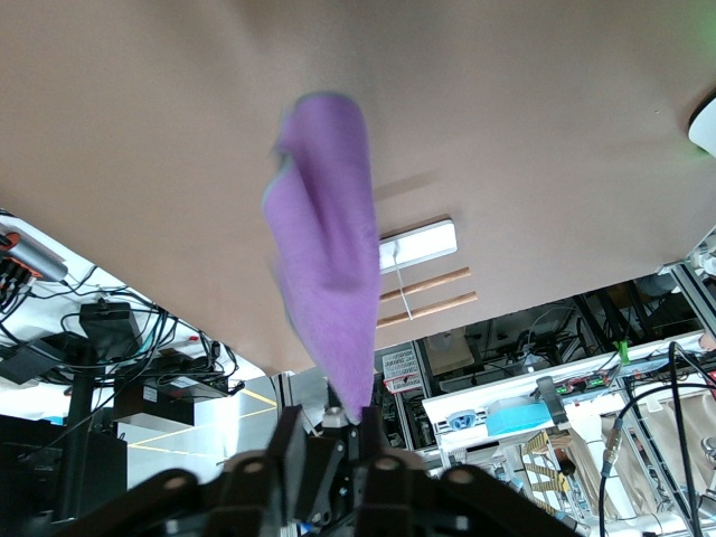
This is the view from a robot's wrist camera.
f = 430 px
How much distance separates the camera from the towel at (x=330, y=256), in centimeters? The depth is 29.2 cm.
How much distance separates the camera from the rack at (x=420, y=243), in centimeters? The depth is 76.9 cm.
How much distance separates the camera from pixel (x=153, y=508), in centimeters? The depth is 9.9 cm.
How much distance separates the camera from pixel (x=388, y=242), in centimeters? The depth is 75.0 cm.
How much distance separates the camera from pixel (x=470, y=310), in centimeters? The depth is 109.5 cm.
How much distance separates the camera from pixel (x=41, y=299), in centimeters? The depth is 73.8 cm.
